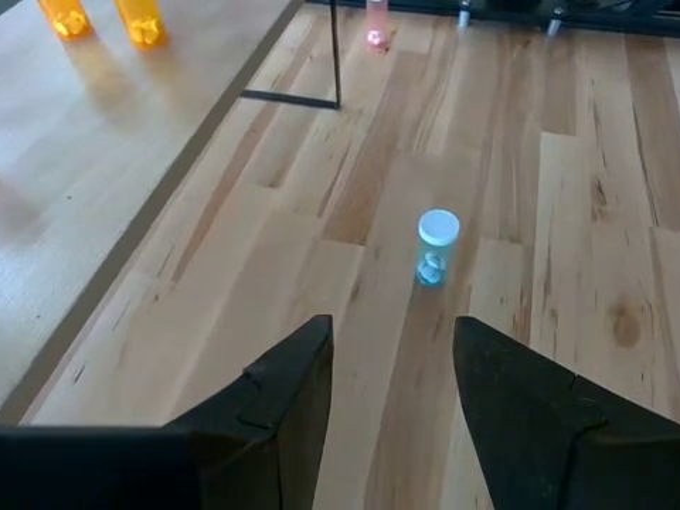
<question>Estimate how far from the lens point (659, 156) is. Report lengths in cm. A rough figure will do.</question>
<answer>About 41 centimeters.</answer>
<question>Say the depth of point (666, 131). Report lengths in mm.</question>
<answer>About 427 millimeters.</answer>
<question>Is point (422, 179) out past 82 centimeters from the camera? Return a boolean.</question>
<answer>false</answer>
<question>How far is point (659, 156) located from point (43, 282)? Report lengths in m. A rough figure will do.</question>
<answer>Somewhere around 0.48 meters.</answer>
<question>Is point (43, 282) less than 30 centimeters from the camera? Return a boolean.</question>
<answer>true</answer>
